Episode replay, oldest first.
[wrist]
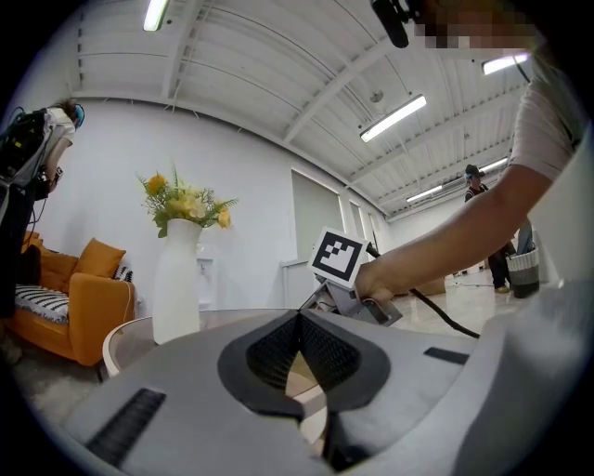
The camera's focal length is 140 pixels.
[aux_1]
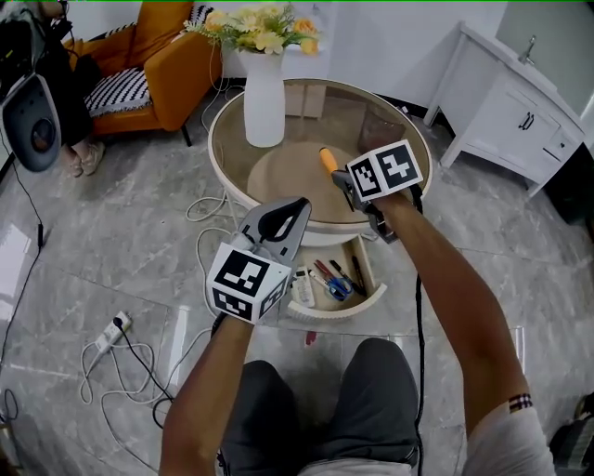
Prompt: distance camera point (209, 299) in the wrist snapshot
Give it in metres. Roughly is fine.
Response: 0.8 m

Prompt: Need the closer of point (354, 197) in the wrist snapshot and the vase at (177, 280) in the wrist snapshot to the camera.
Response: the vase at (177, 280) in the wrist snapshot

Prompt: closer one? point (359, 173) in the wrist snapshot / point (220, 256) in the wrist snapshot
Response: point (220, 256) in the wrist snapshot

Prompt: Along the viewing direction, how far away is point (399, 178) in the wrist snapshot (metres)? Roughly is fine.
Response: 3.3 m

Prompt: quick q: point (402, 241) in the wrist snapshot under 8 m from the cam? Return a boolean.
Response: true

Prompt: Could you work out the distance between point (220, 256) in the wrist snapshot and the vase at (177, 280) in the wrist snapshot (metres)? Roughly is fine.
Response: 1.2 m

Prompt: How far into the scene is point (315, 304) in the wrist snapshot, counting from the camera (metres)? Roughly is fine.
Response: 0.2 m

